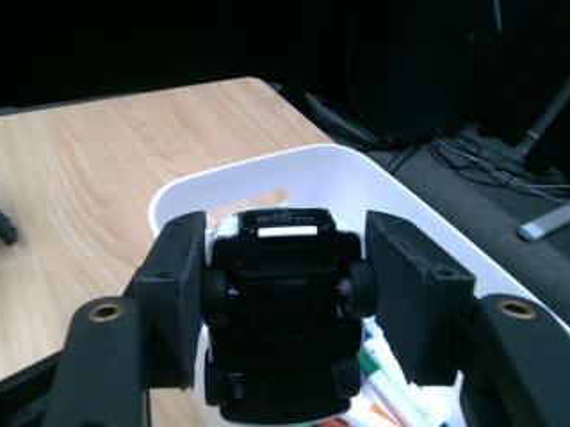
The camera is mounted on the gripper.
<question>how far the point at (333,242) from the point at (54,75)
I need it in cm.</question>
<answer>138 centimetres.</answer>
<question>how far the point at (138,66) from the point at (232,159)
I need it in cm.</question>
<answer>100 centimetres.</answer>
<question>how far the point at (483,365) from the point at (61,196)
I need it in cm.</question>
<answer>45 centimetres.</answer>
